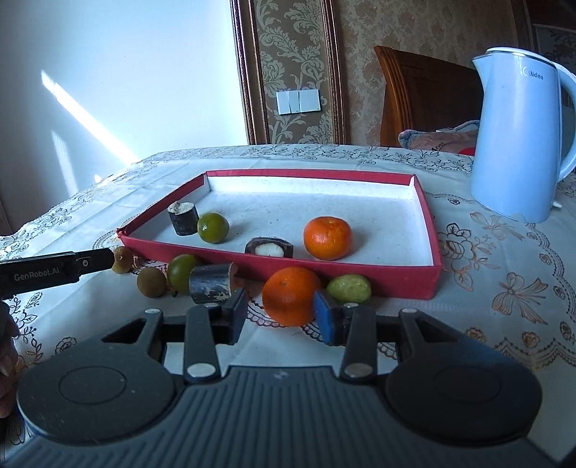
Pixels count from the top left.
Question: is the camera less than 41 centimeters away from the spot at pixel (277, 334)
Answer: Yep.

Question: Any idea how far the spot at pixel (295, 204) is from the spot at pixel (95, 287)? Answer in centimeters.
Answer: 26.3 centimeters.

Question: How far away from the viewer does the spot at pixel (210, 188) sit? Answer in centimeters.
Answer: 42.2 centimeters.

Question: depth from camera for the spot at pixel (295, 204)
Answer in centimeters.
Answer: 34.7 centimeters.

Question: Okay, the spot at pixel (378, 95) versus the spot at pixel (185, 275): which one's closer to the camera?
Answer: The spot at pixel (185, 275).

